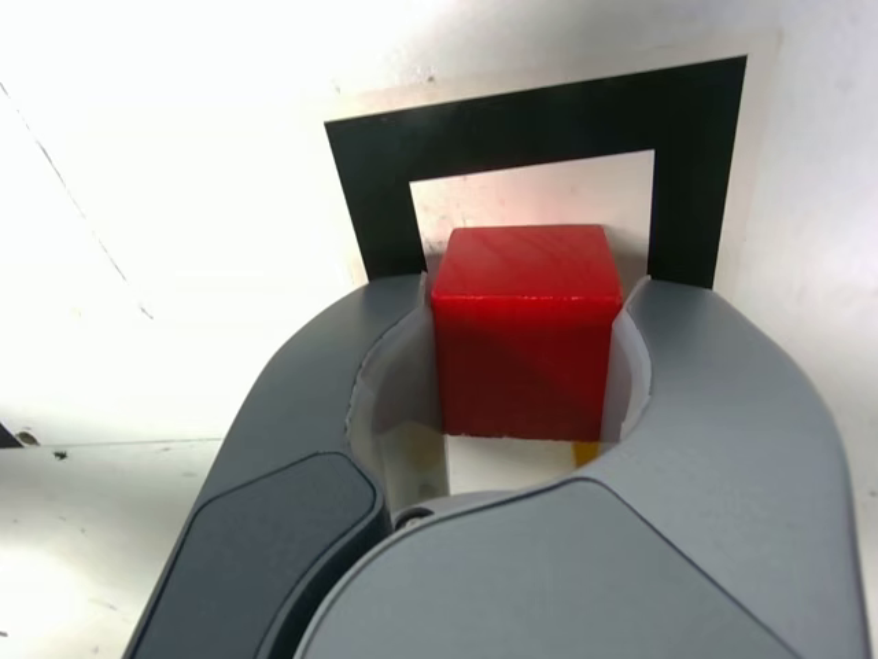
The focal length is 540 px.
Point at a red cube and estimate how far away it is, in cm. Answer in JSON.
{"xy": [526, 295], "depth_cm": 10.9}
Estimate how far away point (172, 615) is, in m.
0.059
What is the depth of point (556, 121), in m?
0.126
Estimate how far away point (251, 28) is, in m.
0.120
